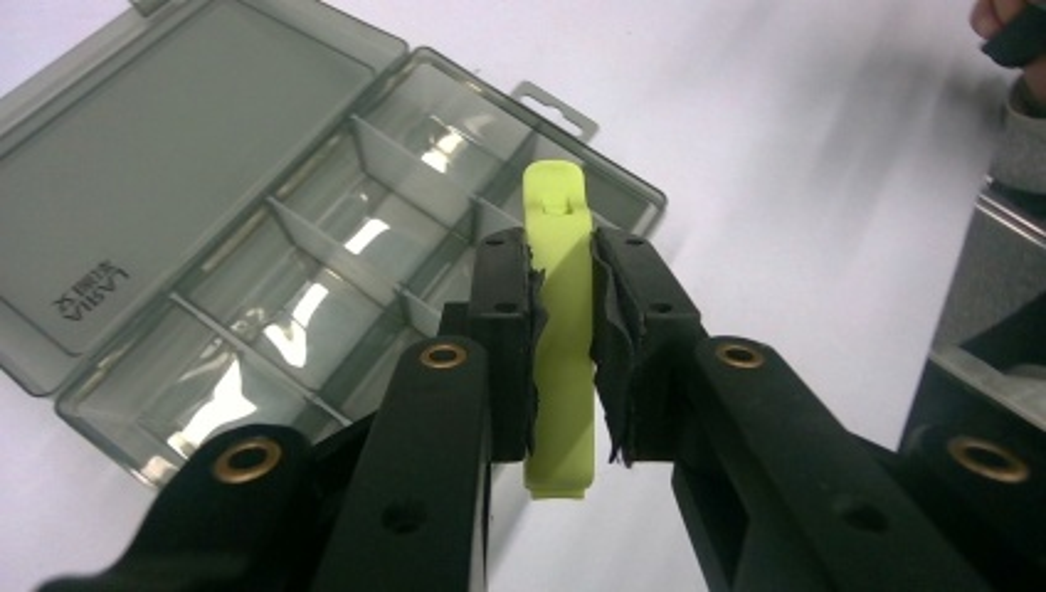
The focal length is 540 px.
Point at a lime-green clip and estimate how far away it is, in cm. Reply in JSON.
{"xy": [561, 464], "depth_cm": 9.4}
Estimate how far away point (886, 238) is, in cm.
28.6
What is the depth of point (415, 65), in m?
0.24
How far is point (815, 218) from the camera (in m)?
0.28
